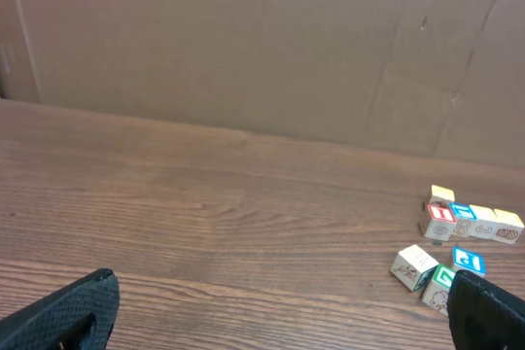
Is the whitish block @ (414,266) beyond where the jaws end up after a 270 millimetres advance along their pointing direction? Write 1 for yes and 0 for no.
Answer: 0
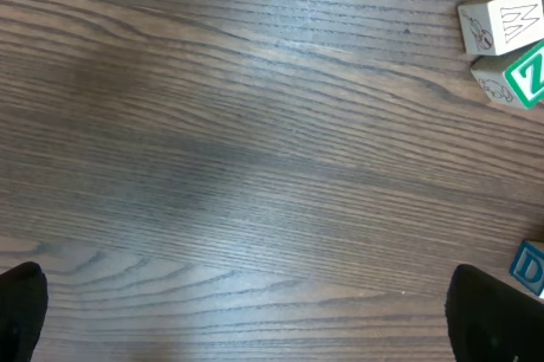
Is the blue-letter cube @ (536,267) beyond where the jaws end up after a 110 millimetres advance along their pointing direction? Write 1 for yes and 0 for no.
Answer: 1
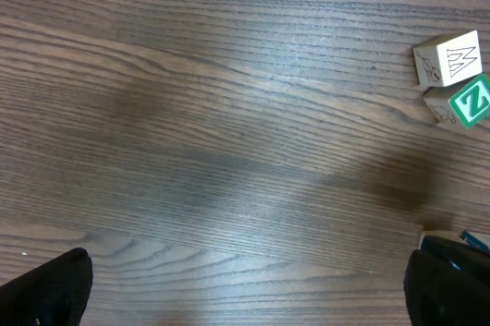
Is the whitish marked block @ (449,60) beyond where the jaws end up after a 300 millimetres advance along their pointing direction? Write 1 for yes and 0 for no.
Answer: 0
